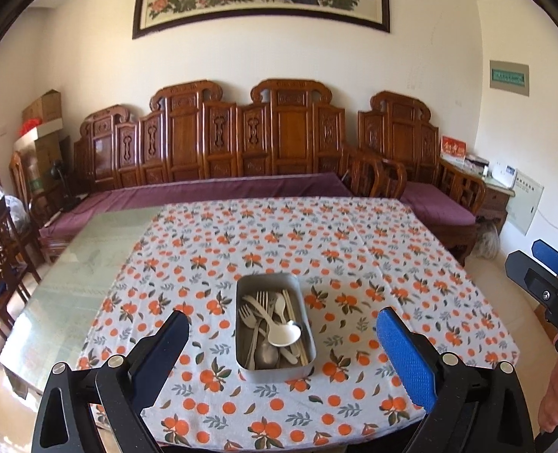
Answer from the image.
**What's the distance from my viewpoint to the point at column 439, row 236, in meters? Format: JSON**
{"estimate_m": 1.066}

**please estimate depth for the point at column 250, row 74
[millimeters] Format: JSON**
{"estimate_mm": 1297}

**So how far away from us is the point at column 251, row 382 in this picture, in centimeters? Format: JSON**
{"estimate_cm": 31.0}

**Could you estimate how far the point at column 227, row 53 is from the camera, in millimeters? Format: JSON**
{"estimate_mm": 1209}

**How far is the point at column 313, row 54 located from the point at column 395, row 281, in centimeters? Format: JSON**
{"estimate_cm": 147.8}

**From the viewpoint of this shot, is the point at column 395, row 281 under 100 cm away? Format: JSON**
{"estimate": true}

